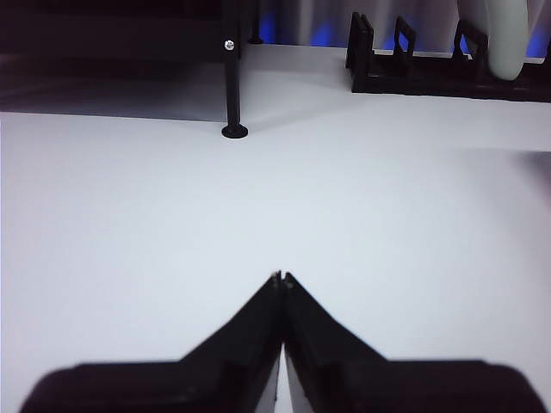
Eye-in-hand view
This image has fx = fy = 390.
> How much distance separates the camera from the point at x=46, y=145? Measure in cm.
approx. 39.4 centimeters
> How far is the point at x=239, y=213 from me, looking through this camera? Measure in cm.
approx. 32.2 centimeters
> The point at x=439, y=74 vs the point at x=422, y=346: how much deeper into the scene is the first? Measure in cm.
approx. 32.5 centimeters
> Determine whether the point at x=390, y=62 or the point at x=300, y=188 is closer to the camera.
the point at x=300, y=188
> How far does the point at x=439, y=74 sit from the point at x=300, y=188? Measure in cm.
approx. 33.4 centimeters
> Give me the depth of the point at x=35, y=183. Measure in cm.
approx. 34.4 centimeters
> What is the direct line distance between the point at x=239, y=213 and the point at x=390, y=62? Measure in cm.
approx. 39.9 centimeters
